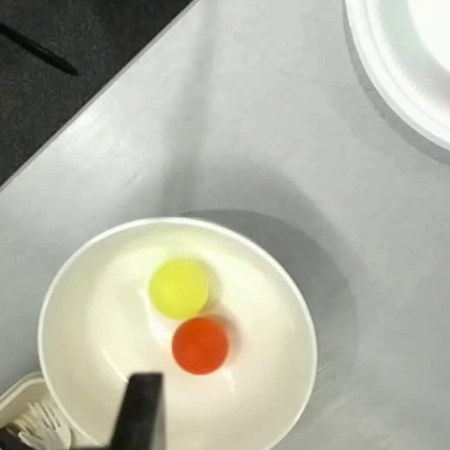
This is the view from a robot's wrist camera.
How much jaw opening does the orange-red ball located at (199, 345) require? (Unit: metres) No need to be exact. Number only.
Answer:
0.04
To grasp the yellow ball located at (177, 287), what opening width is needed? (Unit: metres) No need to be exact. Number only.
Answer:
0.04
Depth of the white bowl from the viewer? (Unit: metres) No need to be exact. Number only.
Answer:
0.52
